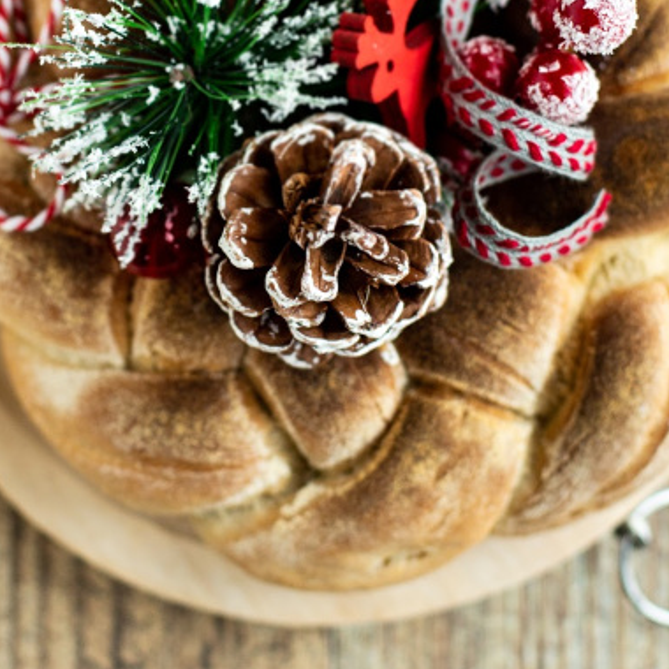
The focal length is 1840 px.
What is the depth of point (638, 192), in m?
0.377
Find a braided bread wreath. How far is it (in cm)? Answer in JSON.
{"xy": [500, 335], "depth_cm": 37.6}
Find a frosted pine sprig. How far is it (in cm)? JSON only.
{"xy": [192, 60], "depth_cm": 37.0}
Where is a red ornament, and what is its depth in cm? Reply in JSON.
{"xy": [388, 50], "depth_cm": 36.6}
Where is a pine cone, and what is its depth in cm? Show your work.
Pixel: (328, 238)
Endpoints: (224, 308), (435, 162)
Apparent size = √((435 − 224)² + (308 − 162)²) = 257 px
Physical size ≈ 4.9 cm
Depth = focal length × physical size / apparent size = 1840 × 4.9 / 257 = 35.1 cm
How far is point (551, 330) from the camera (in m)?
0.378
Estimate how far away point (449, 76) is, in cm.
37.3
